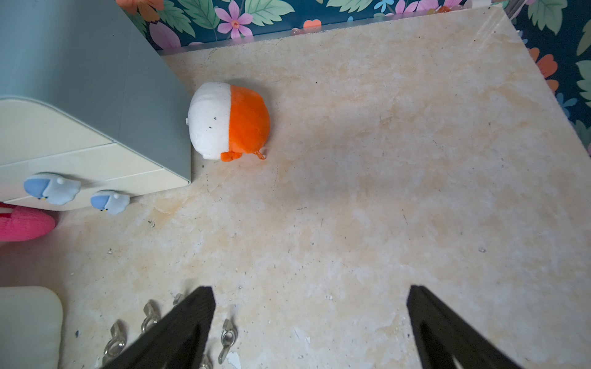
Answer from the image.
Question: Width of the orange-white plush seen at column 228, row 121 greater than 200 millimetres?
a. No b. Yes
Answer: a.

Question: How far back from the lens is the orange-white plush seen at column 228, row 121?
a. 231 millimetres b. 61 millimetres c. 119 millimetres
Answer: a.

